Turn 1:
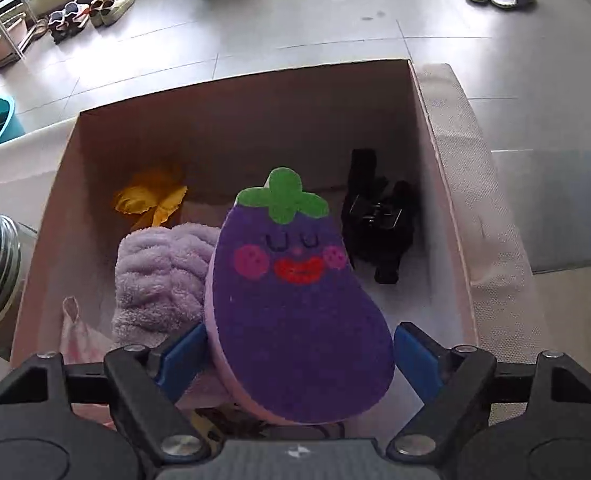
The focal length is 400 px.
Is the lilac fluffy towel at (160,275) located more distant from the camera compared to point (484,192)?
no
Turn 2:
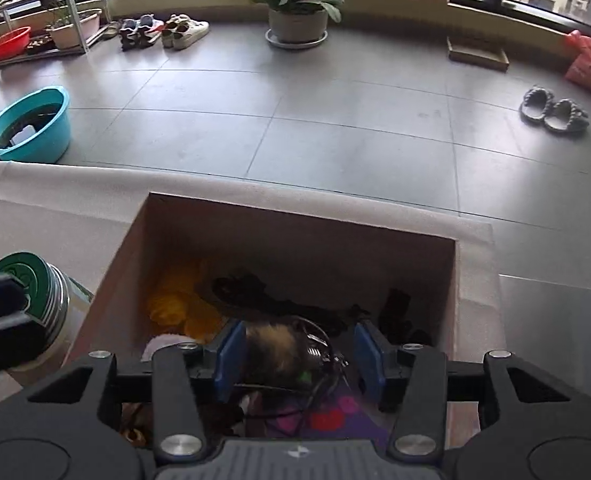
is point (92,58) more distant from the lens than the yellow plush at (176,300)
yes
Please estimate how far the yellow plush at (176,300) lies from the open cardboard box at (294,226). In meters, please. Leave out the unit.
0.104
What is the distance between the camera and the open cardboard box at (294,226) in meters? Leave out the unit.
0.252
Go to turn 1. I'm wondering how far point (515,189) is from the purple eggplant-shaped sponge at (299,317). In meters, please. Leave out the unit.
0.859
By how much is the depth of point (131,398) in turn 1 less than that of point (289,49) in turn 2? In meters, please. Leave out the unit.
1.538
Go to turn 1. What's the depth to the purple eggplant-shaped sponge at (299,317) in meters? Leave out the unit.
0.115
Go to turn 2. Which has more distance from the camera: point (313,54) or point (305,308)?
point (313,54)
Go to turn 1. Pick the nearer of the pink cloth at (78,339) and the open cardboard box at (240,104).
pink cloth
